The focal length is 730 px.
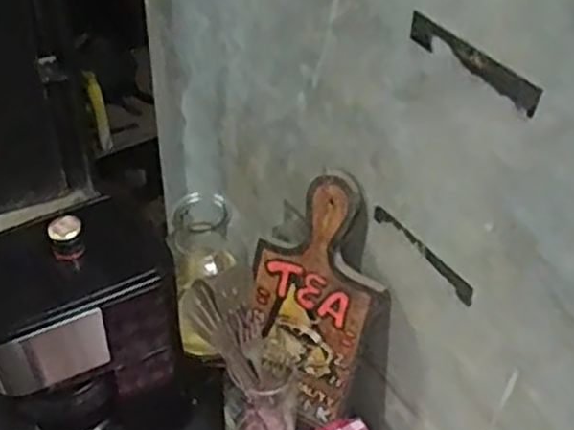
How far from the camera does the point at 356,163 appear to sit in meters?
0.719

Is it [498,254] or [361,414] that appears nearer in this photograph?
[498,254]

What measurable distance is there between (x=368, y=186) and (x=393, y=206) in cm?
3.5

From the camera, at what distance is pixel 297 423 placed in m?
0.810

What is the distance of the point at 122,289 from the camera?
0.634m

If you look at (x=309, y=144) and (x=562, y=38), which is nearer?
(x=562, y=38)

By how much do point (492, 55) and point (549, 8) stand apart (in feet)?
0.176

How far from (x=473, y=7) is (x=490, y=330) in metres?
0.255

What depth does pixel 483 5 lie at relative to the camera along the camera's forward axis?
0.526m

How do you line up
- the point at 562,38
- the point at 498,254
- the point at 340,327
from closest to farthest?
1. the point at 562,38
2. the point at 498,254
3. the point at 340,327

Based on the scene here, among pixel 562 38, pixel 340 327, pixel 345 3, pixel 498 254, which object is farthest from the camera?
pixel 340 327

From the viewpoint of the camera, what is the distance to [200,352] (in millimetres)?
913

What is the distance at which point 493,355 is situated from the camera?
0.638 m

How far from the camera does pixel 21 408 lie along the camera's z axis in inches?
26.36

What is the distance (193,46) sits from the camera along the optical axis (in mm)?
955

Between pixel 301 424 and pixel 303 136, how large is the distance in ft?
1.029

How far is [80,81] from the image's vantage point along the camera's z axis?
107.69 inches

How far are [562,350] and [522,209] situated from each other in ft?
0.353

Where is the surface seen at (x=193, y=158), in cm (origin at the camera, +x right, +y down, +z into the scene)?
(-14.0, -8.2, 107.9)

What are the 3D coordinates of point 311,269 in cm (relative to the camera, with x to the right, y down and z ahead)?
(2.3, 5.7, 76.7)

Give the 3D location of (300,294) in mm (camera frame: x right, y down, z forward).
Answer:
(12, 84, 780)

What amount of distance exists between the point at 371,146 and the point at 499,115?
16.4 cm

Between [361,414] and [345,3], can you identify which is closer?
[345,3]
